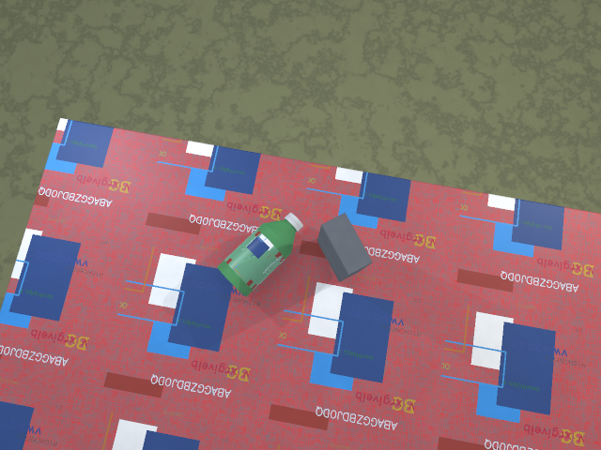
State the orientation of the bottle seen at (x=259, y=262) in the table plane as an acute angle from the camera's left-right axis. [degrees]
45
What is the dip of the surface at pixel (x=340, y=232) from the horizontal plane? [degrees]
0
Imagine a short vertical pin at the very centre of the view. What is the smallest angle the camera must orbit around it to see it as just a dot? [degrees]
11
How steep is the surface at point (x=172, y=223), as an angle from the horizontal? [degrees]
0
